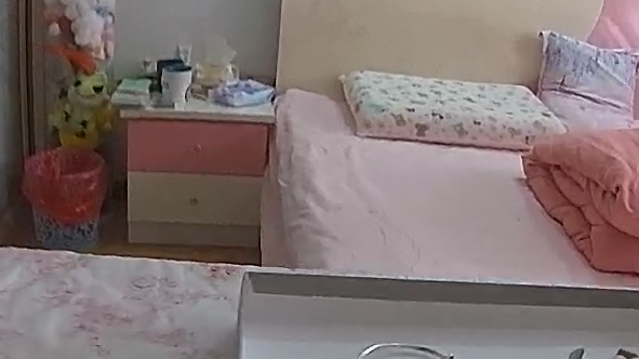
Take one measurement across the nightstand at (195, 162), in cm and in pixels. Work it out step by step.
Physical size ≈ 46.2 cm
Endpoints: (193, 245), (198, 101)
Size in pixels = √((198 - 193)² + (245 - 101)²) = 144 px
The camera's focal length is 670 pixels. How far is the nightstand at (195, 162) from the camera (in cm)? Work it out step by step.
Depth = focal length · physical size / size in pixels = 670 · 46.2 / 144 = 215.0 cm
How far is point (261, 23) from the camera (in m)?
2.206
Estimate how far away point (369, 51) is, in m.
2.174
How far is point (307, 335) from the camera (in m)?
0.407
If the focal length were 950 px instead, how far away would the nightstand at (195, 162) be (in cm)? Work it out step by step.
Depth = focal length · physical size / size in pixels = 950 · 46.2 / 144 = 304.8 cm
